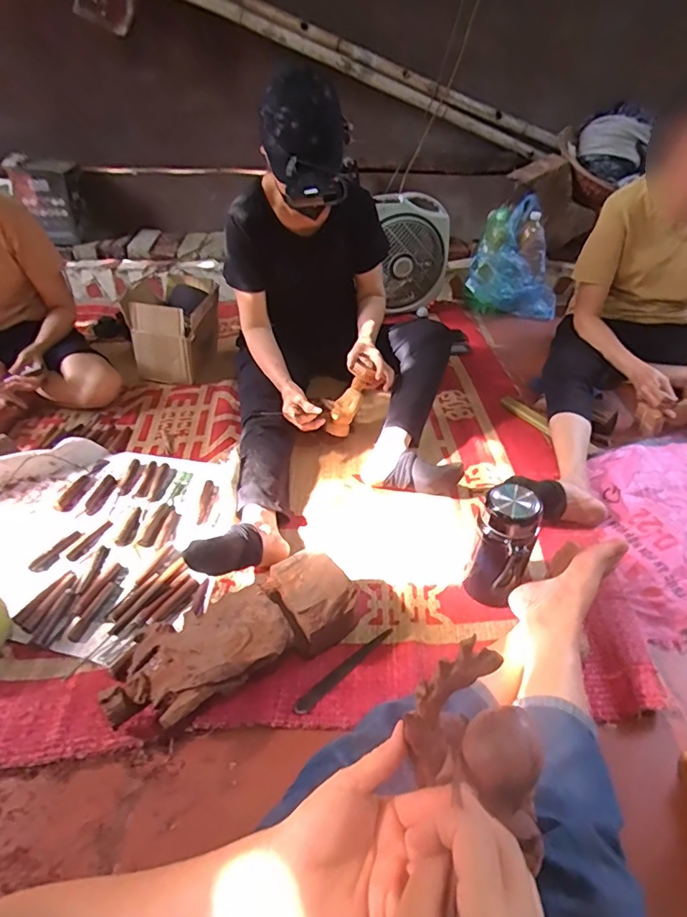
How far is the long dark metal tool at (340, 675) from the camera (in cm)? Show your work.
Edges: (296, 714), (385, 630)
Actual size across the view ≈ 19.4 cm
Size in pixels = √((385 - 296)² + (714 - 630)²) = 122 px
Focal length ≈ 500 px
Depth = focal length × actual size / size in pixels = 500 × 19.4 / 122 = 79.5 cm
